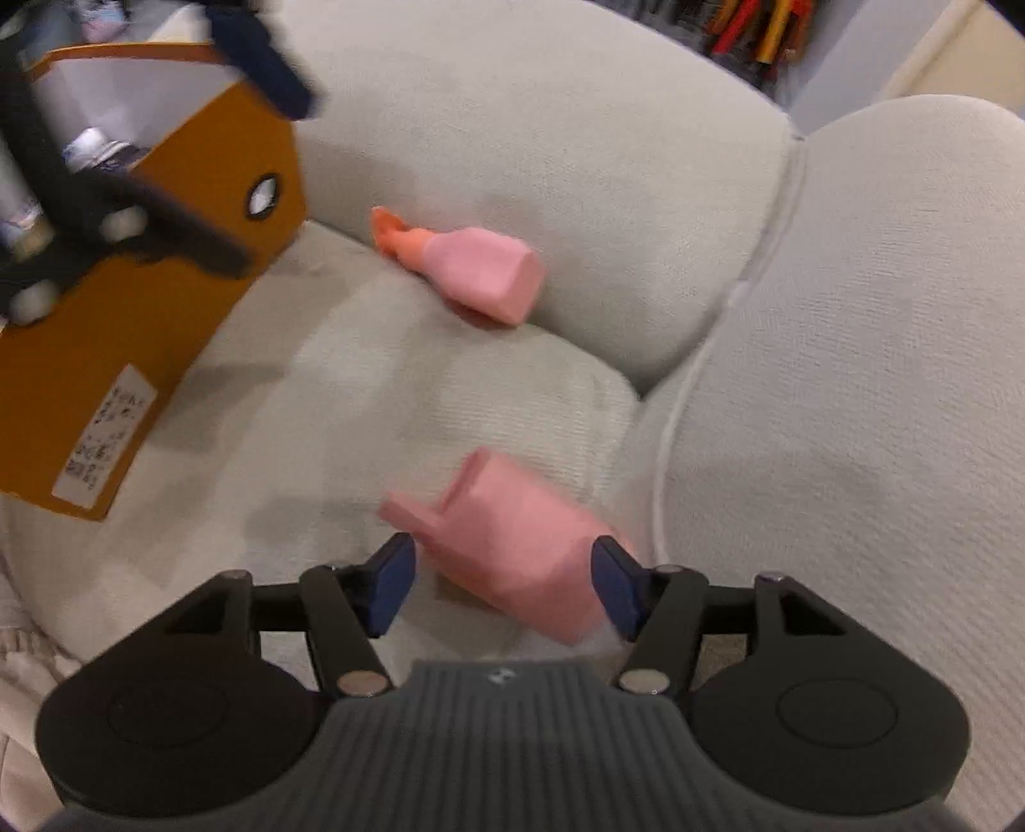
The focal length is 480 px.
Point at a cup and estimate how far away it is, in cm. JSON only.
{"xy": [519, 544], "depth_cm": 19.4}
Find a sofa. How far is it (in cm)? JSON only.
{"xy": [640, 160], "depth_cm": 28.7}
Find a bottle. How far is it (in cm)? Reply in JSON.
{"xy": [477, 272], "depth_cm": 26.2}
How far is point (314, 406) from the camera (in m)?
0.24
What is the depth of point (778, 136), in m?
0.29
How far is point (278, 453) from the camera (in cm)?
23.0
